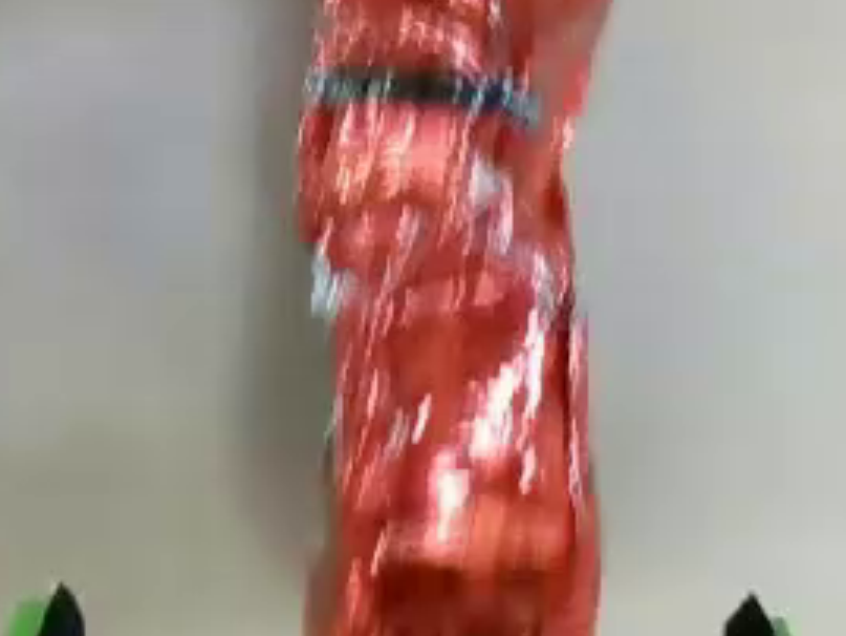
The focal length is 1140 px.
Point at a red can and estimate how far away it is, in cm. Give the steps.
Location: (445, 313)
Endpoints: (321, 316), (582, 321)
Span in pixels = √((582 - 321)² + (321 - 316)²) = 261 px
Actual span ≈ 4.1 cm
Depth = focal length × actual span / span in pixels = 1140 × 4.1 / 261 = 17.9 cm
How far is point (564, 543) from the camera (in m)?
0.174
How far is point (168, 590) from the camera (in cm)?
21.5
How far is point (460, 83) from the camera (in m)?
0.165
